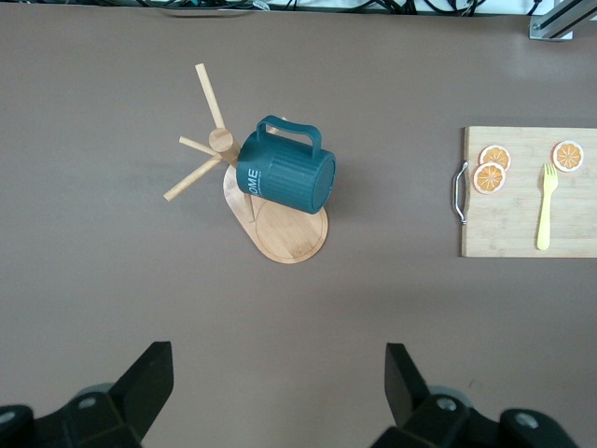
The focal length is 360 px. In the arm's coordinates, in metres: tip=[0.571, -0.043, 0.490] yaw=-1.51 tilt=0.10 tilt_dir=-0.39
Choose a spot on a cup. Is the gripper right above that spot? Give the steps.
Cup: pixel (284, 175)
Spot straight below the gripper: (284, 263)
Error right in the image: about 0.004 m
Error up in the image: about 0.121 m
Image right, in the arm's axes = (cos(yaw), sin(yaw)) = (cos(-1.51), sin(-1.51)) = (0.061, -0.998)
Image up, in the arm's axes = (-sin(yaw), cos(yaw)) = (0.998, 0.061)
Move = error right * image right + error up * image up = 0.004 * (0.061, -0.998) + 0.121 * (0.998, 0.061) = (0.121, 0.003) m
Target = tip + move = (0.571, -0.043) + (0.121, 0.003) = (0.692, -0.040) m
Length of the move = sqrt(0.121^2 + 0.003^2) = 0.121 m
Lined up (within 0.02 m)? 0.121 >= 0.02, so no
